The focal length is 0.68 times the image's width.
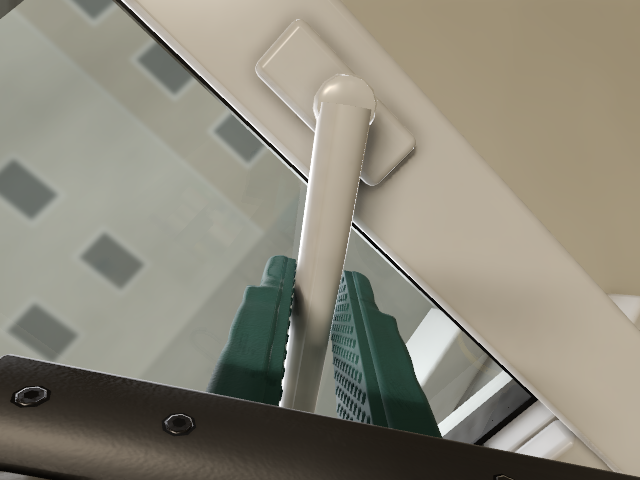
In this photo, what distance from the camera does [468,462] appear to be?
7.1cm

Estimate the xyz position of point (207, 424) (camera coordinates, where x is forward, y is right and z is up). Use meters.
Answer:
(0.065, -0.016, -0.027)

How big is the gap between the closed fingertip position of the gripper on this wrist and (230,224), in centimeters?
191.9

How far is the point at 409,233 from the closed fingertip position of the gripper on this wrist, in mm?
54

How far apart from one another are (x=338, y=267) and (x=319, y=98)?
57 mm

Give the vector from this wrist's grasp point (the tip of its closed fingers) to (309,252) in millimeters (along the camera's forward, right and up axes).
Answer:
(-31, -1, 17)

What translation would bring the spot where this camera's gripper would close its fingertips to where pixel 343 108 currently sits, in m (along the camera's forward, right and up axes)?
(-0.046, 0.010, 0.062)

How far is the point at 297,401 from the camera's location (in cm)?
17.2

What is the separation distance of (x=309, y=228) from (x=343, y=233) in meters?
0.012

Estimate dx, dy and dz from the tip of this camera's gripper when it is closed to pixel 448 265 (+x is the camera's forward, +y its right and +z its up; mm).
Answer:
(25, 64, 9)

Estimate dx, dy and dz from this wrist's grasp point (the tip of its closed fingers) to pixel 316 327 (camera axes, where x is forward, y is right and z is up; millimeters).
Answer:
(-23, 1, -11)

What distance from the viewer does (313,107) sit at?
162 mm

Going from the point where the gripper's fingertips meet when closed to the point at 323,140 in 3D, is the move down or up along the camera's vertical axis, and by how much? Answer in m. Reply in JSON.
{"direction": "up", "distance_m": 0.053}

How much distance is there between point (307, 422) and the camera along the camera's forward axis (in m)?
0.070

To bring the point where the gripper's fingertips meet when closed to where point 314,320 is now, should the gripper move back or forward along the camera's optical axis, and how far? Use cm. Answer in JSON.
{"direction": "back", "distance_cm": 2.5}

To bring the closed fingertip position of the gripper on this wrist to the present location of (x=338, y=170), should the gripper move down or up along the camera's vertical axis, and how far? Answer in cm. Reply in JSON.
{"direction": "up", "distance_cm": 4.4}

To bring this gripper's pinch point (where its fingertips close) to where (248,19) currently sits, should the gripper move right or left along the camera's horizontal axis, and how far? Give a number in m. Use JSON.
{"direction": "left", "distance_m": 0.026}

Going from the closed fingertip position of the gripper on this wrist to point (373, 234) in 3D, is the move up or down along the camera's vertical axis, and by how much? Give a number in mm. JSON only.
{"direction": "up", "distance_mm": 24}

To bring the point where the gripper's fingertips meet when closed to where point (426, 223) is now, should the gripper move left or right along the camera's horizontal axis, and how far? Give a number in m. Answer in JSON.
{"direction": "right", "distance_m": 0.052}

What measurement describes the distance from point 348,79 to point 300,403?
0.394ft
